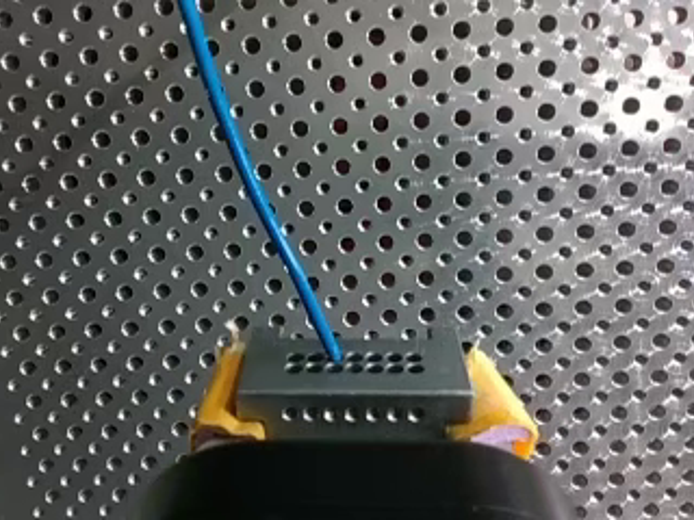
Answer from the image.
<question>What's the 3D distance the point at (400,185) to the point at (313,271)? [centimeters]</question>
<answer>6.4 cm</answer>
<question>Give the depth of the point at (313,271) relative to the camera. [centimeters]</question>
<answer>34.2 cm</answer>
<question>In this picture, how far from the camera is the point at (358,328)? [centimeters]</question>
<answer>34.8 cm</answer>
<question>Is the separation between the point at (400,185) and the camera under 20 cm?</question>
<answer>nope</answer>
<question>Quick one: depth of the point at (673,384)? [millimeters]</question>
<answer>347 mm</answer>
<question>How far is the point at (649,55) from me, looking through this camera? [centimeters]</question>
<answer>31.3 cm</answer>
